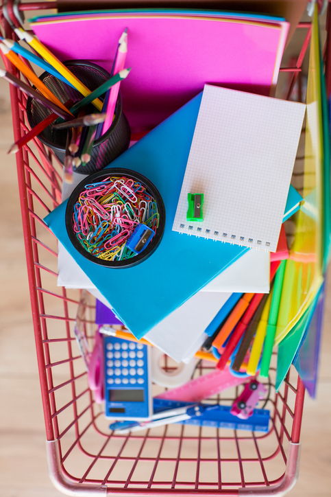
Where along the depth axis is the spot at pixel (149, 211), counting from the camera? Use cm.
66.6
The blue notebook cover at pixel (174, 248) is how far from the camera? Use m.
0.687
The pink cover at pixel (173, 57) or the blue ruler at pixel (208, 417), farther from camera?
blue ruler
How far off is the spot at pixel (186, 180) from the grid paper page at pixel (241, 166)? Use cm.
5.7
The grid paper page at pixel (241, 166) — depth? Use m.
0.672
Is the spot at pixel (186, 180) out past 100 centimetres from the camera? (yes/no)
no
